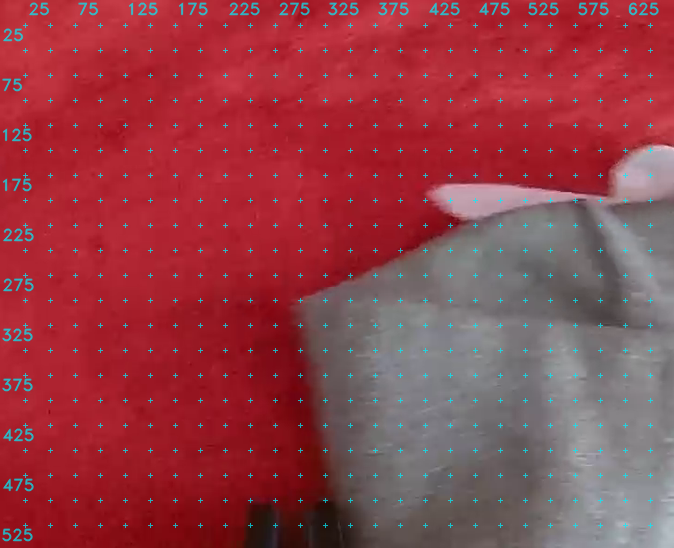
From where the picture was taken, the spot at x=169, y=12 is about 0.143 m away.
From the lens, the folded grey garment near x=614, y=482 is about 0.151 m away.
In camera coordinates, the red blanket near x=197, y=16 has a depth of 0.146 m.
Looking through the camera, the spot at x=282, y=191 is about 0.184 m away.
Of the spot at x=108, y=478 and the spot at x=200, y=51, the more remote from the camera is the spot at x=200, y=51.
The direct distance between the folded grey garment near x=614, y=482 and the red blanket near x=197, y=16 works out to 0.180 m.
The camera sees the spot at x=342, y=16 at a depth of 0.152 m.
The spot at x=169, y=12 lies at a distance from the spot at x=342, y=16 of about 0.048 m.
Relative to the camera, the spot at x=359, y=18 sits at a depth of 0.153 m.
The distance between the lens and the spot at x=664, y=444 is 0.157 m.
